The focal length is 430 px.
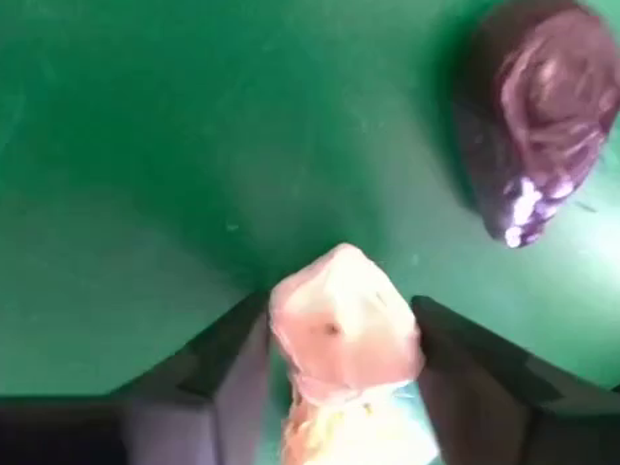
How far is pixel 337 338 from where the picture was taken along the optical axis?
3.58 inches

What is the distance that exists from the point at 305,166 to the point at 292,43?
25 mm

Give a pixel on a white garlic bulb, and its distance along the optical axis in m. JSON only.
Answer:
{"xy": [342, 319], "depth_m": 0.091}

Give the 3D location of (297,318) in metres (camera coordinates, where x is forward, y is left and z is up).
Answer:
(0.093, 0.003, -0.019)

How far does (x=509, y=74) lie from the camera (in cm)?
7.0

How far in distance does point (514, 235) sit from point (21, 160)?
0.329 ft

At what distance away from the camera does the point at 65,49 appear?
6.7 cm

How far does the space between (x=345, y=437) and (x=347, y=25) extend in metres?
0.10

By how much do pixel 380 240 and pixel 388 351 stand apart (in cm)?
2.9

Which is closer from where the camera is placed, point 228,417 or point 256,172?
point 228,417

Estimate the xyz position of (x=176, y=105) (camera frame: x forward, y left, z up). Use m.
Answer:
(0.076, 0.024, 0.023)

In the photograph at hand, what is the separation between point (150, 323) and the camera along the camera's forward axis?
0.11 m

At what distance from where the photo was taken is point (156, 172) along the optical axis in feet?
0.27

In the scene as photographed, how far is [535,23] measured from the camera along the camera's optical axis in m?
0.07

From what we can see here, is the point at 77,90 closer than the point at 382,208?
Yes

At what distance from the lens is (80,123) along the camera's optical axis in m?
0.07

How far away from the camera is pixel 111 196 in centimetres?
8.4
